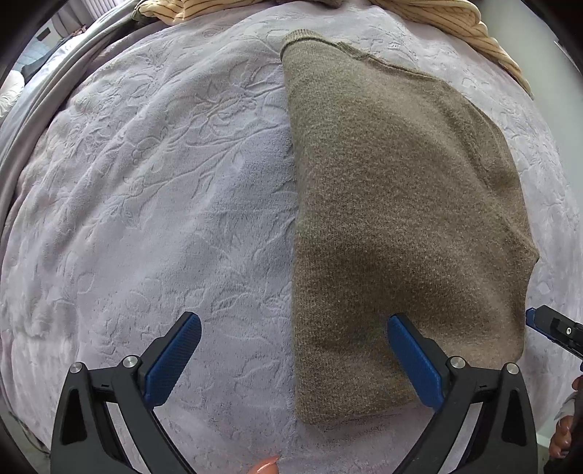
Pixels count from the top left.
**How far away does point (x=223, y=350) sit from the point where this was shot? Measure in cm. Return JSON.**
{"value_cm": 17.2}

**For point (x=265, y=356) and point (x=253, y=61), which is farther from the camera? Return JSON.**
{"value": "point (x=253, y=61)"}

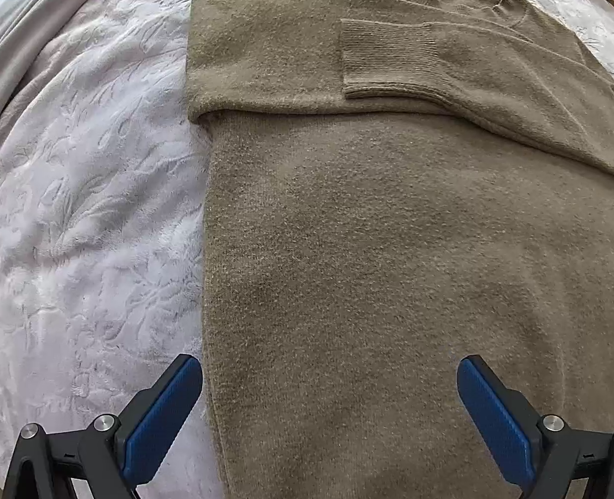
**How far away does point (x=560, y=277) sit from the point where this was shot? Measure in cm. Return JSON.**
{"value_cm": 18.1}

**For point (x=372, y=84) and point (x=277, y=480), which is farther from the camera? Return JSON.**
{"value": "point (x=372, y=84)"}

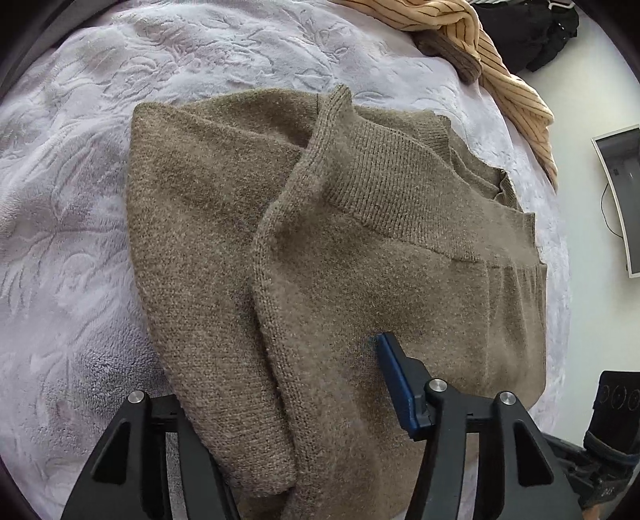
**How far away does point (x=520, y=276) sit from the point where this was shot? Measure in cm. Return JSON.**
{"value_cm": 19.4}

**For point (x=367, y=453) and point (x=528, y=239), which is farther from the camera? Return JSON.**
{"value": "point (x=528, y=239)"}

